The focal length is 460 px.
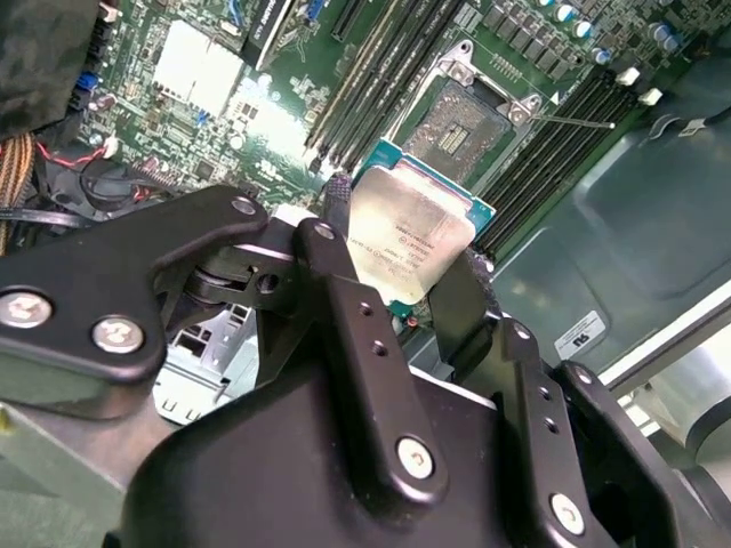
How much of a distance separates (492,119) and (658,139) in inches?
3.91

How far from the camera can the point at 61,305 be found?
61 millimetres

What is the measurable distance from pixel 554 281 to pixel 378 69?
0.565 feet

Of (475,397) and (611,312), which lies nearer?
(475,397)

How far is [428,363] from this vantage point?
0.373 metres

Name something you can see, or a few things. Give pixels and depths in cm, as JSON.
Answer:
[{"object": "cpu", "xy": [414, 232], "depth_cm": 14.5}]

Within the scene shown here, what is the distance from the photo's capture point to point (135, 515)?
0.051 metres

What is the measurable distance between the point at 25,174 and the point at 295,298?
0.242m

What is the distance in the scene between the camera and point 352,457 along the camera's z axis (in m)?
0.064

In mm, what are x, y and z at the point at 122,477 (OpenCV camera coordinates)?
(-31, 26, 57)

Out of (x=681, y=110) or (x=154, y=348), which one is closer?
(x=154, y=348)

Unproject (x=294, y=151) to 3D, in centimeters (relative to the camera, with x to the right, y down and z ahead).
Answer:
(-4.7, -8.2, 30.9)

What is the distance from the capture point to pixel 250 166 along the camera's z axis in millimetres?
316

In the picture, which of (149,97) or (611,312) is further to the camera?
(149,97)

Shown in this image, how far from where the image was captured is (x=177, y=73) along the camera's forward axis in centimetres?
27.6

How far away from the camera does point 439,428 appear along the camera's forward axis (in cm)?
8.0

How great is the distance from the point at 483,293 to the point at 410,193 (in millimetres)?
37

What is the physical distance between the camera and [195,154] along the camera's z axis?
1.028ft
